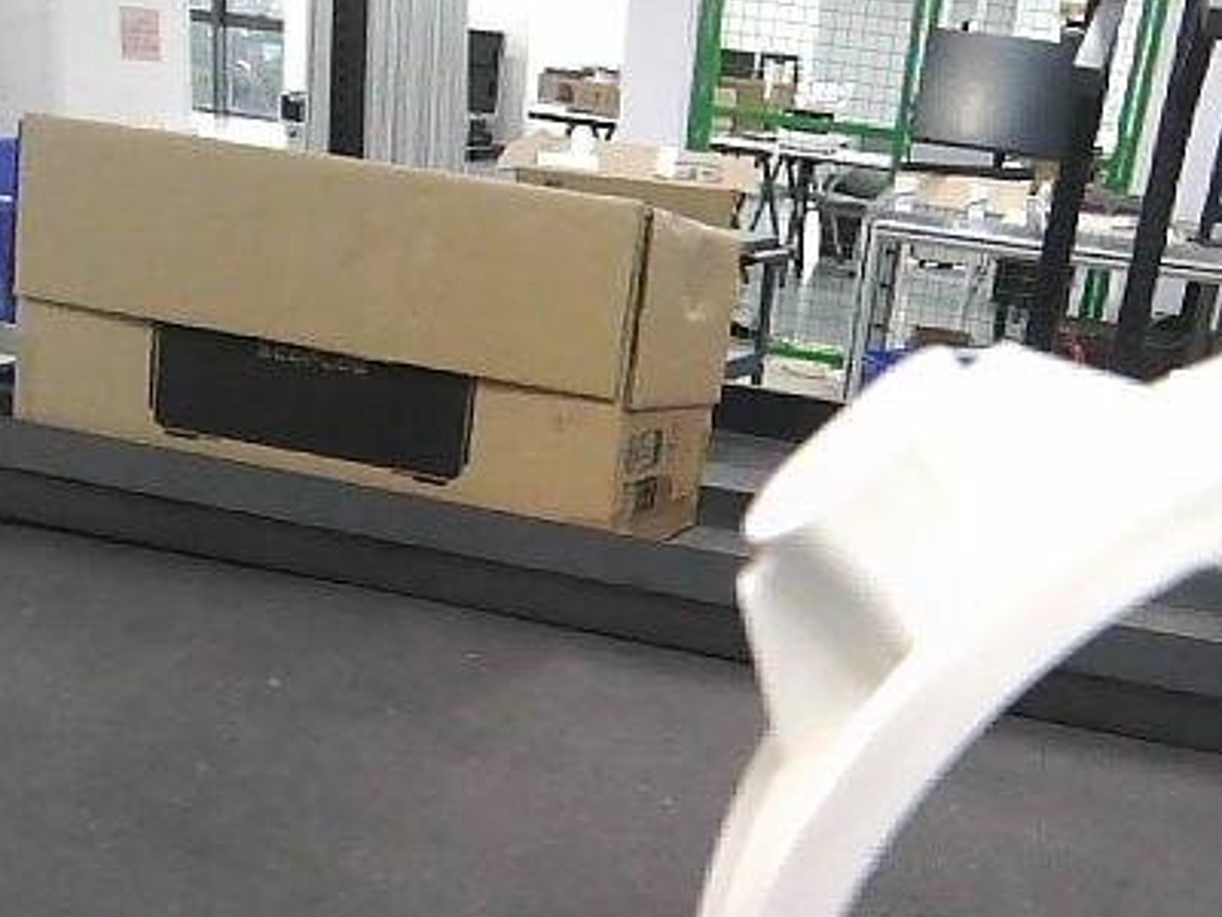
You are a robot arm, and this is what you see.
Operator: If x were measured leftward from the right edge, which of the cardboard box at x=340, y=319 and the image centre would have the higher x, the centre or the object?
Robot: the object
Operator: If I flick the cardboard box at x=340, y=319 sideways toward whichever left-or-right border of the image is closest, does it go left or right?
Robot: left
